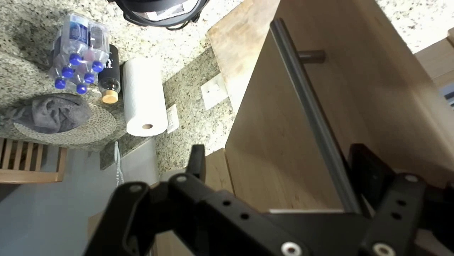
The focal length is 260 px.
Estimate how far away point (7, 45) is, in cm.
83.4
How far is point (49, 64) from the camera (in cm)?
89.3
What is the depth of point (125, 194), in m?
0.10
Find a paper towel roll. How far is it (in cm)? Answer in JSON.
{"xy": [145, 113], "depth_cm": 97.0}
